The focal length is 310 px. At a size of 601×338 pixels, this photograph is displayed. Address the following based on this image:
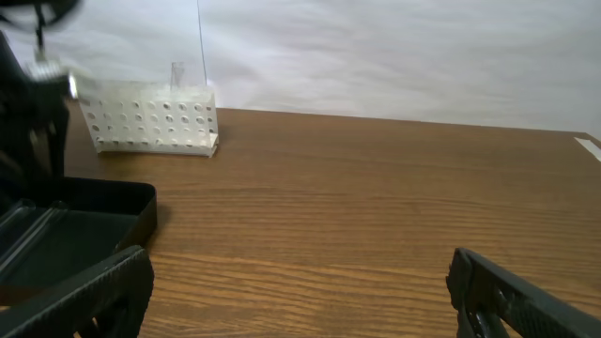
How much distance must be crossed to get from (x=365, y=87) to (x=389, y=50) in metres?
0.078

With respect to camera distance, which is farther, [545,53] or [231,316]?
[545,53]

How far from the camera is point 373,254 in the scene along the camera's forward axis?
32.8 centimetres

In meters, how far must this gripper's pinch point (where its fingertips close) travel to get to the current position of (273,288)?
0.205

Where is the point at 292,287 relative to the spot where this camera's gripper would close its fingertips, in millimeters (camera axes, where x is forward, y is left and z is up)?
(189, 6, -78)

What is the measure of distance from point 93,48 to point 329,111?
0.468 m

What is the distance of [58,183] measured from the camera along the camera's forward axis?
33.8cm

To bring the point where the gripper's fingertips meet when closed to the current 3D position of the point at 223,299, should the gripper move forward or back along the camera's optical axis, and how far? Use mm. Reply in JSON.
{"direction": "forward", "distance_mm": 175}

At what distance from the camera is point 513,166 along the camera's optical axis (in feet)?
1.628

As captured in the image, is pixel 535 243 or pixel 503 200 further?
pixel 503 200

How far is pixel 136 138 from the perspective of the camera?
464 millimetres

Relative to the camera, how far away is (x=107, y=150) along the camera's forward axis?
47.5 centimetres

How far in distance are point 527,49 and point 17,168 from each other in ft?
2.484

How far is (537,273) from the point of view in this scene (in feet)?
1.043

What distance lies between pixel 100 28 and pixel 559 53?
83.0 cm

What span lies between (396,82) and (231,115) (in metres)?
0.326

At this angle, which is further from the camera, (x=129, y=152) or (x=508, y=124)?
(x=508, y=124)

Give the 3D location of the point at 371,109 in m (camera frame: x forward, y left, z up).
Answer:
(0.622, -0.146, 0.127)

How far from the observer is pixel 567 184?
46.2 cm

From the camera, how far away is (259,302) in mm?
274

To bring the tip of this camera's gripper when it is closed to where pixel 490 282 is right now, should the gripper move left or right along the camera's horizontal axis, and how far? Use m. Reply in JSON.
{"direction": "right", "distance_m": 0.049}

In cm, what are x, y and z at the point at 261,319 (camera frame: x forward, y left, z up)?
(26.2, 3.2, -12.6)

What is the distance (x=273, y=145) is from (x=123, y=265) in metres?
0.434

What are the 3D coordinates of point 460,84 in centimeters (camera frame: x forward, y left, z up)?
(58.4, -30.9, 16.6)

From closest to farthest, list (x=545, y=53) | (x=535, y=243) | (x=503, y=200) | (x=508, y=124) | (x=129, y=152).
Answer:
(x=535, y=243) → (x=503, y=200) → (x=129, y=152) → (x=545, y=53) → (x=508, y=124)

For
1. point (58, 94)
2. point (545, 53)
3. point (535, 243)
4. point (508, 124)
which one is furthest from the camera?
point (508, 124)

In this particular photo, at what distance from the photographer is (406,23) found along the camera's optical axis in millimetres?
529
